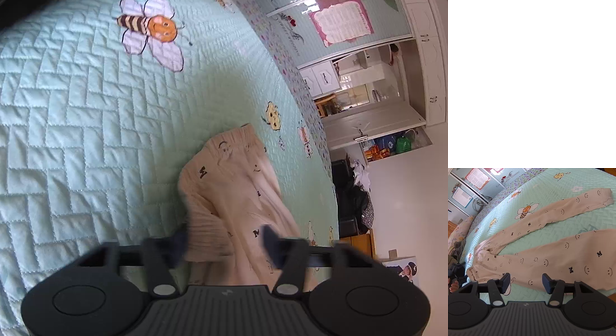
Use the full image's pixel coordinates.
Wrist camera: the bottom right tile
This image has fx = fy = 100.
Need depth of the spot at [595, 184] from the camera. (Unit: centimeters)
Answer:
23.7 cm
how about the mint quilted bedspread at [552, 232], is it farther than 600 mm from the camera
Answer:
nope
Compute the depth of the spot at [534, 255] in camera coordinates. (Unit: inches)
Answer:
10.4 in
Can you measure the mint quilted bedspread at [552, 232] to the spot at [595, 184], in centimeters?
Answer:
26.9 cm
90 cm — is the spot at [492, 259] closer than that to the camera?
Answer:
yep
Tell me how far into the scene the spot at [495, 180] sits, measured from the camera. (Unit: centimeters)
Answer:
183.1 cm
